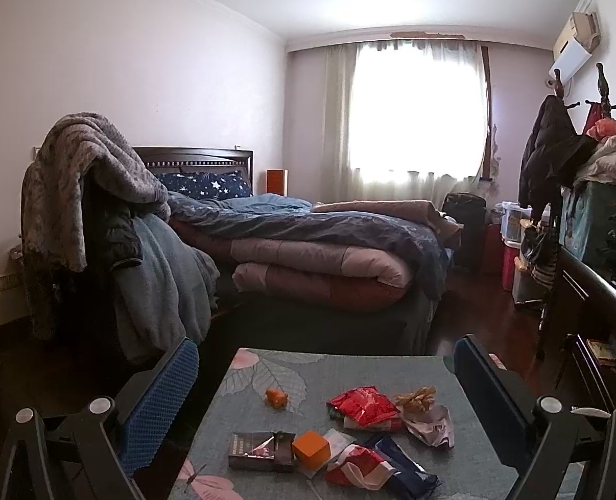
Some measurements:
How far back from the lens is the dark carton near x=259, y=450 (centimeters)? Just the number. 35.3
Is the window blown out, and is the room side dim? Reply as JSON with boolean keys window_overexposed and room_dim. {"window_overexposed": true, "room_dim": true}
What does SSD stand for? Solid-state drive
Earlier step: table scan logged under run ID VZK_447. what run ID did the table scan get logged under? VZK_447
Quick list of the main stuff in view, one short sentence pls There's a bed with folded bedding, a clothes pile, a curtained window, hanging coats, and a table with wrappers and small items.
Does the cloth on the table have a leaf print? Yes, it has leaves on it.
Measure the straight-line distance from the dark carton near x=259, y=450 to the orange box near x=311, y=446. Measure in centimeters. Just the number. 7.3
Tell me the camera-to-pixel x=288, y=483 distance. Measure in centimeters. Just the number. 32.0
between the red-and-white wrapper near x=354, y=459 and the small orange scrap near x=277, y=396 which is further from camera small orange scrap
